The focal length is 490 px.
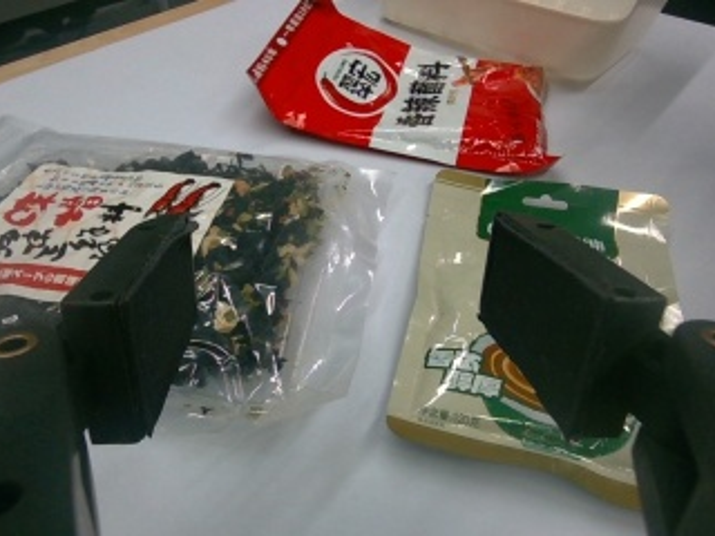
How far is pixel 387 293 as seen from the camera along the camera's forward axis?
0.251m

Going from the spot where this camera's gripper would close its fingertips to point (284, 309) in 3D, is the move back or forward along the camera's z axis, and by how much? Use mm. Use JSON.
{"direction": "forward", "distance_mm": 110}

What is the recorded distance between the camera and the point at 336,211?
0.275 m

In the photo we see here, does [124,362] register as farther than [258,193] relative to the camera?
No

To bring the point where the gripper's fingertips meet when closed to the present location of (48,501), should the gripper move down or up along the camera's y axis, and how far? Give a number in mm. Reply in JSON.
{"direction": "down", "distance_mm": 28}

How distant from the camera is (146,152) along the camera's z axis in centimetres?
29.1

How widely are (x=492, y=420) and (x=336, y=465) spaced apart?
65 mm

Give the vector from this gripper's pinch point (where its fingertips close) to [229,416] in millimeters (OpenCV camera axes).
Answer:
(-44, 62, 76)

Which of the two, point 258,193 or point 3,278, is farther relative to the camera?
point 258,193

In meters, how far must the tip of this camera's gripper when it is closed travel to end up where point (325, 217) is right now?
0.162

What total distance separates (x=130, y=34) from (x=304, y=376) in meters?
0.404

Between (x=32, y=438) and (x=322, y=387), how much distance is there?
0.155 meters

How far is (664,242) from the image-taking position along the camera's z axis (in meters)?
0.286

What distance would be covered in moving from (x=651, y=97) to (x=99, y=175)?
1.364 feet

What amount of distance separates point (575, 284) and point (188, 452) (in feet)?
0.529

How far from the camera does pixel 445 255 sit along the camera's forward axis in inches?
10.66

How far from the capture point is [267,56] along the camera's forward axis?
35.1cm

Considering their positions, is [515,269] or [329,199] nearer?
[515,269]

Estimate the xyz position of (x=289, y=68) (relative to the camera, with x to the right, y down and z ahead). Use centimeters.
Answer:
(-5.1, -14.9, 35.7)

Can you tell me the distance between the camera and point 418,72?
0.402 m

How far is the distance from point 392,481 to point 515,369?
2.77 inches

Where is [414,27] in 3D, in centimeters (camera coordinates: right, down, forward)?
(5.2, -22.4, 45.8)

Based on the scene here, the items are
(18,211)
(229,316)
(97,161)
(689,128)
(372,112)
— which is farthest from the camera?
(689,128)

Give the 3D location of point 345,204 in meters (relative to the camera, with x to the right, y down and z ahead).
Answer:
(-0.008, -0.037, 0.281)

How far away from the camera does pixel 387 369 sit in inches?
8.71

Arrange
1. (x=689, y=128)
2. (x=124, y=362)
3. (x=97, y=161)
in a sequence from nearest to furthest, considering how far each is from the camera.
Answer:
1. (x=124, y=362)
2. (x=97, y=161)
3. (x=689, y=128)

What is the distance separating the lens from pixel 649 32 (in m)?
0.494
